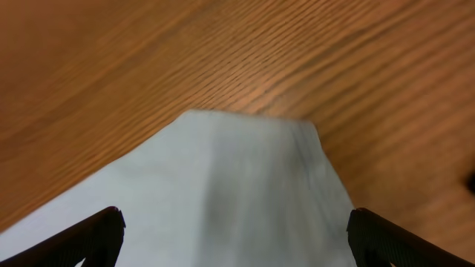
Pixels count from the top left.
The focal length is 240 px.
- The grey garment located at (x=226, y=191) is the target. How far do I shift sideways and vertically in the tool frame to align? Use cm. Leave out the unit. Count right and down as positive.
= (-0.7, 4.5)
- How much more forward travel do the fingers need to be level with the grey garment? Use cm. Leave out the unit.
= 7.5
